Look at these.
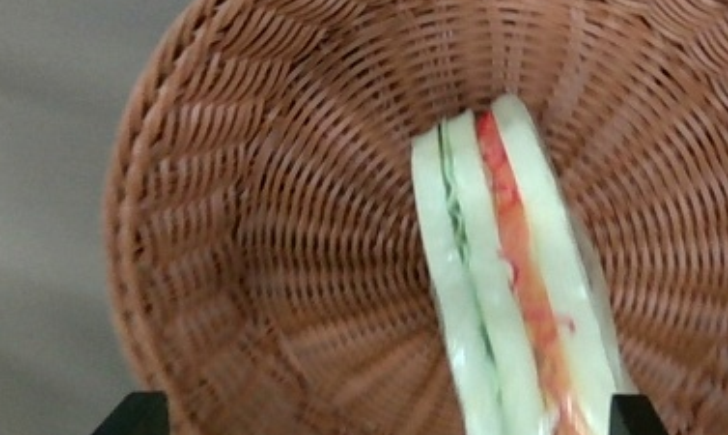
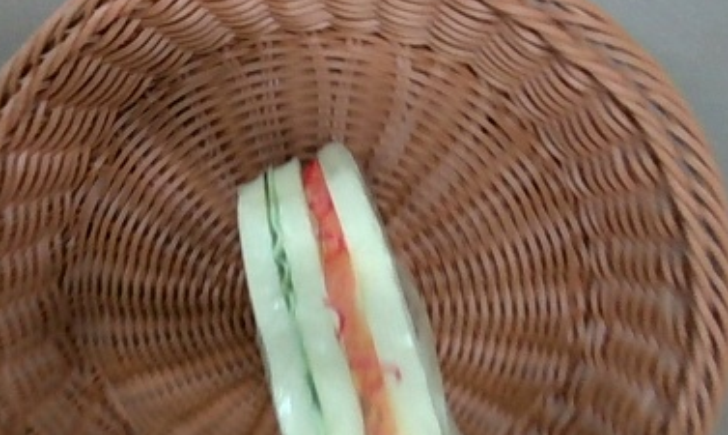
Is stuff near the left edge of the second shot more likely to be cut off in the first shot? No
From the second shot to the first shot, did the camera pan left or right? Left
